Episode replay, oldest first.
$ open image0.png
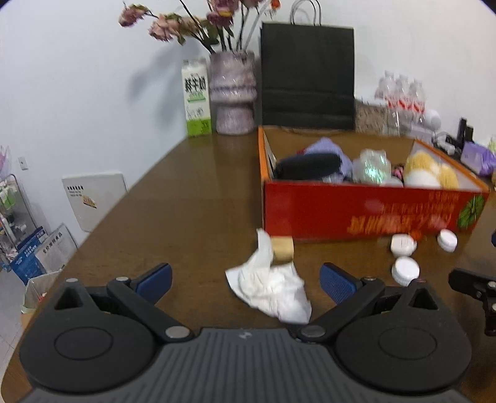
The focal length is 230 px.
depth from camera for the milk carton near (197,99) Around 0.606 m
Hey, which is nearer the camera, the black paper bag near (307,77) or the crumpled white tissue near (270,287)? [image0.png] The crumpled white tissue
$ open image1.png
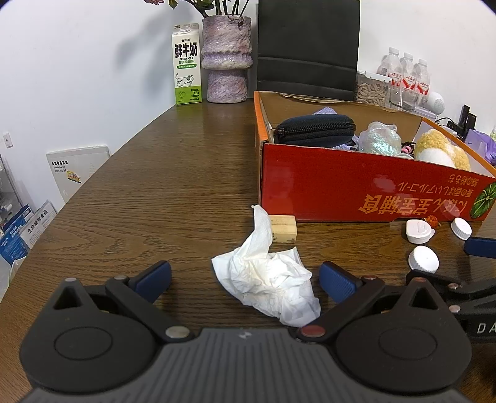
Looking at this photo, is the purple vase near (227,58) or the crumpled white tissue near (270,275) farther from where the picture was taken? The purple vase
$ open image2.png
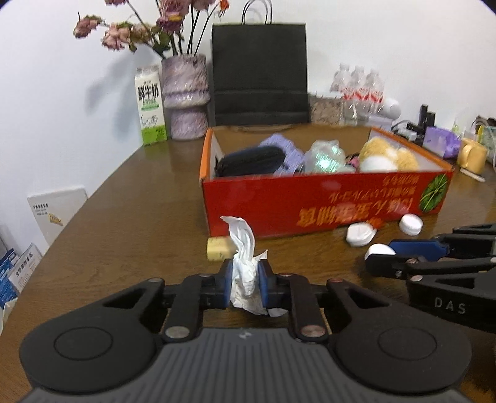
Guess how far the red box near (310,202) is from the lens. Around 0.215 m
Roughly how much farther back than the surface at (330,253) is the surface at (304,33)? Around 0.263 m
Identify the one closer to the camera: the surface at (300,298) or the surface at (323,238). The surface at (300,298)
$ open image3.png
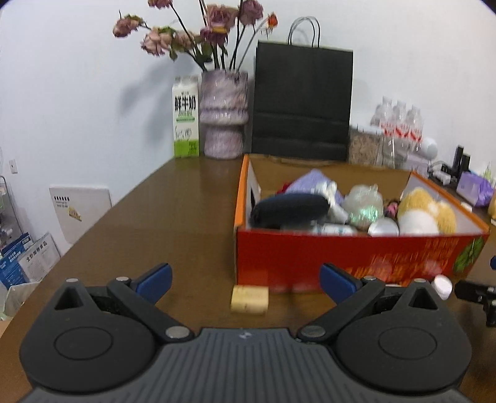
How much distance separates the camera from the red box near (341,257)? Around 0.183 m
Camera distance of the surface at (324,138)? Around 0.573 m
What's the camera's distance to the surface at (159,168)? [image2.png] Around 0.445 m
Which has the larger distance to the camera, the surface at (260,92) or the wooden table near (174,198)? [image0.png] The surface at (260,92)
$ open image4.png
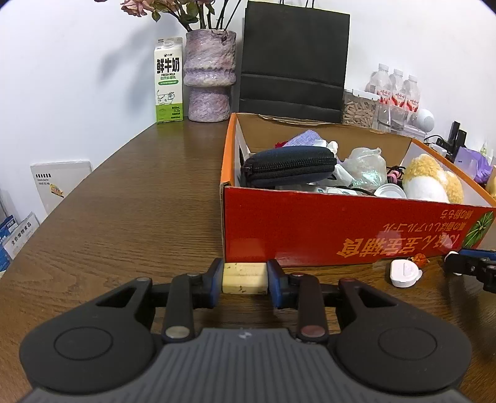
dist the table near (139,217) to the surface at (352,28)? Around 0.725 m
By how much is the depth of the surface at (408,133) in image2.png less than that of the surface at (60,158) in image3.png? 0.153 m
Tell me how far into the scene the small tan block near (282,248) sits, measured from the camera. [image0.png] Around 0.218 m
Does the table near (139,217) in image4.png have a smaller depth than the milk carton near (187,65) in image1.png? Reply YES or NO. YES
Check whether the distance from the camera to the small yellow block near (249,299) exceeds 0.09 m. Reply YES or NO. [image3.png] YES
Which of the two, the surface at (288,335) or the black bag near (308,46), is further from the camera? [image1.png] The black bag near (308,46)
